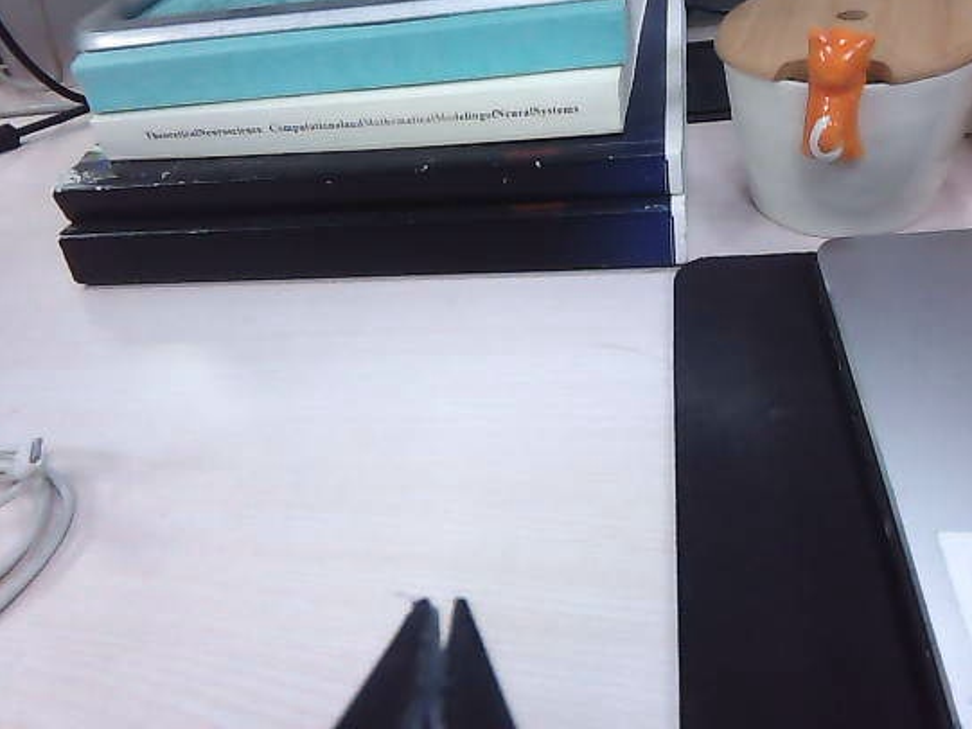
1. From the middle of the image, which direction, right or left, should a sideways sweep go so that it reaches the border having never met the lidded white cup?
Left.
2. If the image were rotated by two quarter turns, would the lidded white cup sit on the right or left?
Left.
